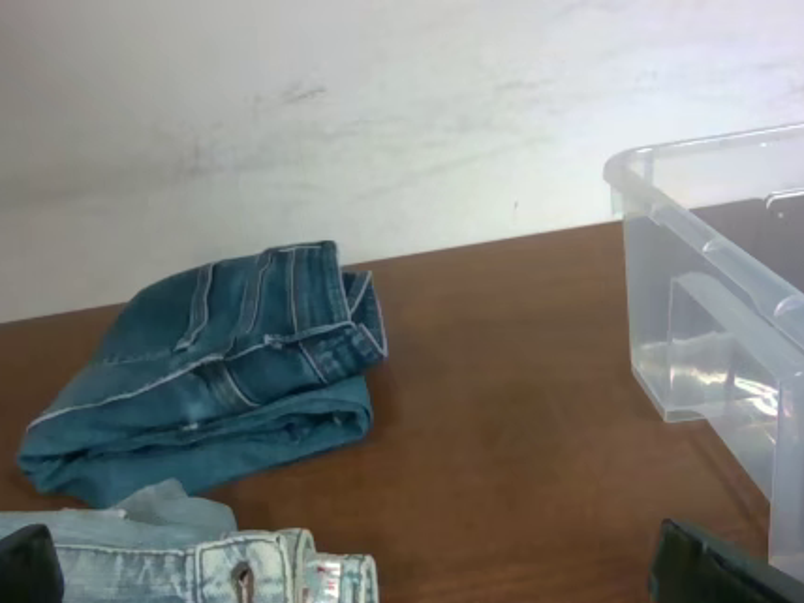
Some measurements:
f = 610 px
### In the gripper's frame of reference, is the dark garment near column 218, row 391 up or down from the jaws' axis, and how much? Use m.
The gripper's vertical error to the dark garment near column 218, row 391, expressed in its own frame, is 0.117m down.

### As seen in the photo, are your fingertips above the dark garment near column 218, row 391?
No.

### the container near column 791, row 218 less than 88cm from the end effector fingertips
yes

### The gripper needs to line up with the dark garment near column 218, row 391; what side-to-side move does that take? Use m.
0.085m left to line up with the dark garment near column 218, row 391.

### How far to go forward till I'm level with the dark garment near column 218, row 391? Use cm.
It's 24.4cm.

